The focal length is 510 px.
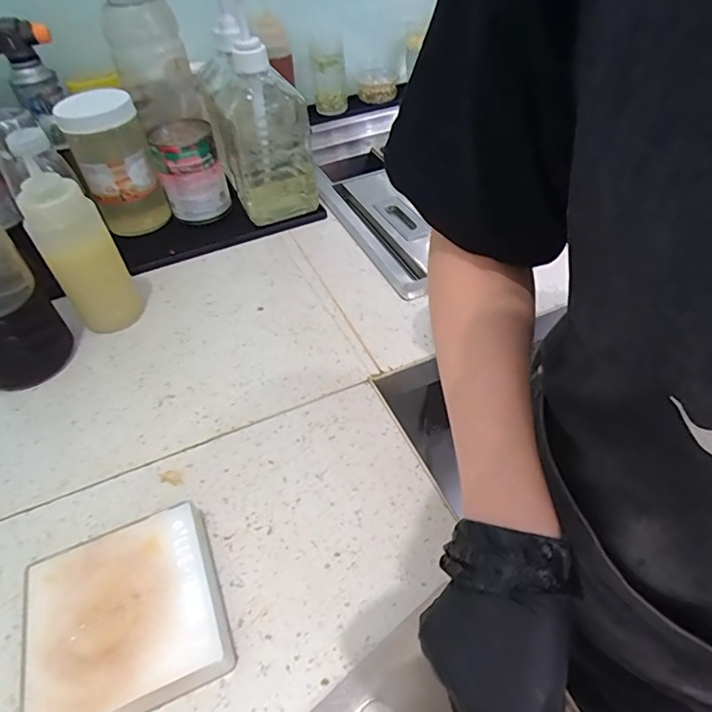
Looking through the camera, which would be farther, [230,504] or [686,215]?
[230,504]

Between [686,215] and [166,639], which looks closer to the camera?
[686,215]

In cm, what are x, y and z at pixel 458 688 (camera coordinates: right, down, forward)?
(5.4, 17.5, 26.7)

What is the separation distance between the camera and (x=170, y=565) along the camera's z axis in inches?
14.22

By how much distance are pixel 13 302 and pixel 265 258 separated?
0.281 meters

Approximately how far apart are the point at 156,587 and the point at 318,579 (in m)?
0.112

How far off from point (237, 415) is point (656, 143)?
1.288 feet

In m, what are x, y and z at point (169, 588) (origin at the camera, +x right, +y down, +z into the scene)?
(-0.128, 0.159, 0.348)

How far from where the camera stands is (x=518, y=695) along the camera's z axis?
25.9 cm

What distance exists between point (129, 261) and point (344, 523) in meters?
0.430

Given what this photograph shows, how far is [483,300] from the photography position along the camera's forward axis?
0.321 m

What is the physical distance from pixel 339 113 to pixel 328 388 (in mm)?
638

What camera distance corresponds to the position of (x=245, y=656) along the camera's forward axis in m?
0.337

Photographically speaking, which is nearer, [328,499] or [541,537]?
[541,537]

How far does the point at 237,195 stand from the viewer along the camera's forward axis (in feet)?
2.355

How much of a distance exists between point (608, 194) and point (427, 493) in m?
0.275

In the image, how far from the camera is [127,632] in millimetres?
330

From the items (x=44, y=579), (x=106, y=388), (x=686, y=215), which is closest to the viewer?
(x=686, y=215)

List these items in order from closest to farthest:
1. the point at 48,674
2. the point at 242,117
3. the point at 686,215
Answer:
the point at 686,215 → the point at 48,674 → the point at 242,117

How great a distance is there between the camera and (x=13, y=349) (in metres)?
0.485

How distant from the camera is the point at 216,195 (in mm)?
681

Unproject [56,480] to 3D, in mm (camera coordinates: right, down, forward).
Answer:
(-258, 108, 438)

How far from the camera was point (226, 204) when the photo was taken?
0.704 meters
